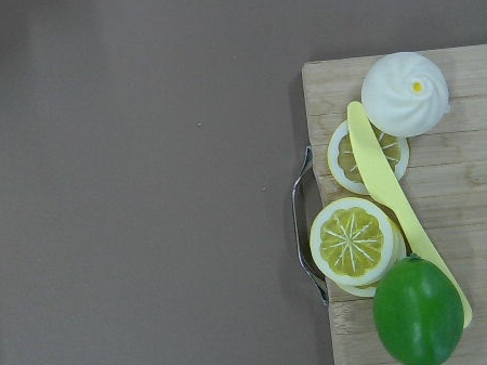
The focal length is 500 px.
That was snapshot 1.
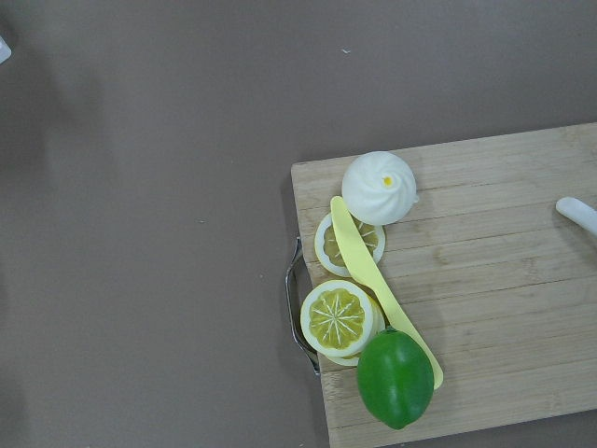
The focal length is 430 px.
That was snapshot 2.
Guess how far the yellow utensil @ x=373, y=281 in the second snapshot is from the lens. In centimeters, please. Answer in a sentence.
Looking through the camera, the yellow utensil @ x=373, y=281 in the second snapshot is about 35.1 cm away.
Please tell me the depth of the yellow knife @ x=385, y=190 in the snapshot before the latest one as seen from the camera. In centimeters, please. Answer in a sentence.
In camera coordinates, the yellow knife @ x=385, y=190 in the snapshot before the latest one has a depth of 35.5 cm.
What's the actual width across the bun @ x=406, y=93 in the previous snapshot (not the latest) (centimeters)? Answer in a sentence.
The true width of the bun @ x=406, y=93 in the previous snapshot (not the latest) is 5.7 cm.
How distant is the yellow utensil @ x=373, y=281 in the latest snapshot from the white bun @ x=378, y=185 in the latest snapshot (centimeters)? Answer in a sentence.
distance from the white bun @ x=378, y=185 in the latest snapshot to the yellow utensil @ x=373, y=281 in the latest snapshot is roughly 7.8 cm
